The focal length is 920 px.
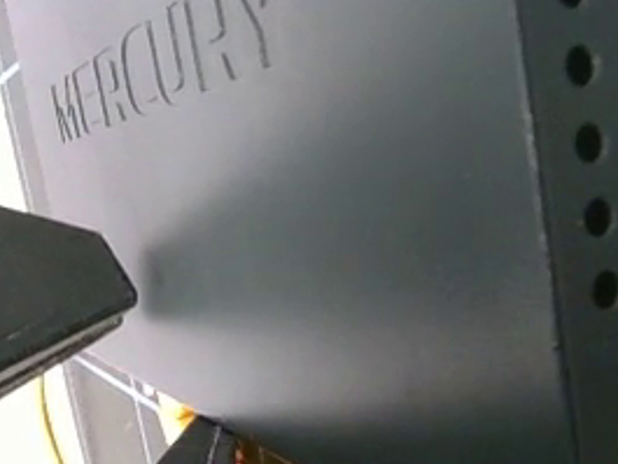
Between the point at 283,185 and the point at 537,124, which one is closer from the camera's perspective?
the point at 537,124

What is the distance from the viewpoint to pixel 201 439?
4.87 inches

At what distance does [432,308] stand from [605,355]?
15mm

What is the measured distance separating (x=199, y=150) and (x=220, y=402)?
0.116 feet

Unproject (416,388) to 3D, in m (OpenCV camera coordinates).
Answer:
(0.009, 0.013, 0.075)

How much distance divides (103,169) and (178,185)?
0.119 ft

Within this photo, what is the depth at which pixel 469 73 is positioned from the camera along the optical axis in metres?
0.06

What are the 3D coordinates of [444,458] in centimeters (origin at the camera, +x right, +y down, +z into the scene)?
(1.1, 1.9, 7.4)

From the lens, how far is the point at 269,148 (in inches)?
3.56

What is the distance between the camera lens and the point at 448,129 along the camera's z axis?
0.07 metres

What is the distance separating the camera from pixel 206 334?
0.12 meters

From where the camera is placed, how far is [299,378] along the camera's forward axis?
9.6 cm

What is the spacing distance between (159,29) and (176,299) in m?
0.04

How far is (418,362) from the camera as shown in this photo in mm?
74

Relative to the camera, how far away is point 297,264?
0.09 meters

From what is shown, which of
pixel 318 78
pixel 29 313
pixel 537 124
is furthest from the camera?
pixel 29 313

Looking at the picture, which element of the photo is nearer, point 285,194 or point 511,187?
point 511,187

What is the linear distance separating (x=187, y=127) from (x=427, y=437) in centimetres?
5.1

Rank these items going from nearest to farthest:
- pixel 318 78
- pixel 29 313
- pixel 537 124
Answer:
pixel 537 124 < pixel 318 78 < pixel 29 313

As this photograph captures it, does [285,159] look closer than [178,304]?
Yes

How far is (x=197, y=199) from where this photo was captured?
111mm

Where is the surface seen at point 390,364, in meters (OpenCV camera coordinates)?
(0.007, 0.012, 0.078)
